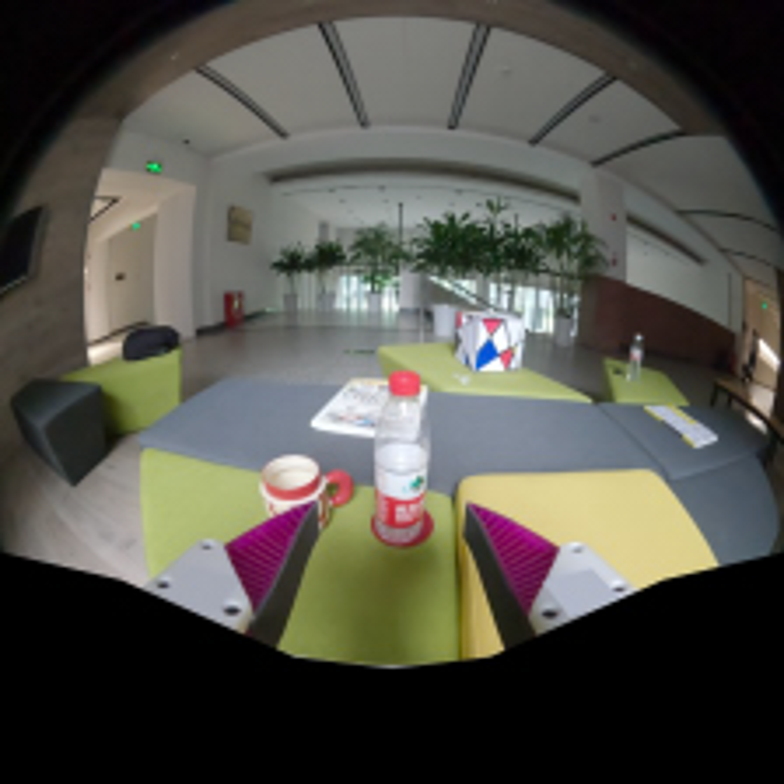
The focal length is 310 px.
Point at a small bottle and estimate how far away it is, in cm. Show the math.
Position in the image: (400, 519)
Edges: (376, 458), (428, 458)
Size in the image = 428 - 376 = 52 px
True size ≈ 5.8 cm
Depth = focal length · true size / size in the image = 310 · 5.8 / 52 = 34.6 cm
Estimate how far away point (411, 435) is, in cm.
31.9
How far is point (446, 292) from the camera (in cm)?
575.9
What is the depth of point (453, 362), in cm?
127.7
